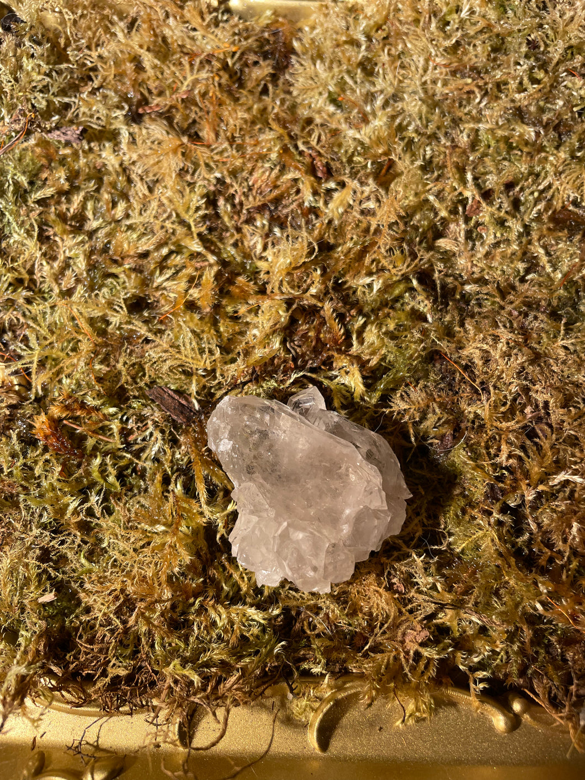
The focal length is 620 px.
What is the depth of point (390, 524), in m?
0.15
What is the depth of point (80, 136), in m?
0.17
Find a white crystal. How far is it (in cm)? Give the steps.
Position in the image: (306, 487)
Edge pixels: (234, 396), (360, 559)
Span in pixels = sqrt((360 - 234)^2 + (559 - 396)^2) = 206 px
Real span ≈ 4.8 cm
Depth = focal length * real span / span in pixels = 620 * 4.8 / 206 = 14.4 cm
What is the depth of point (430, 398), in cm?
15.8
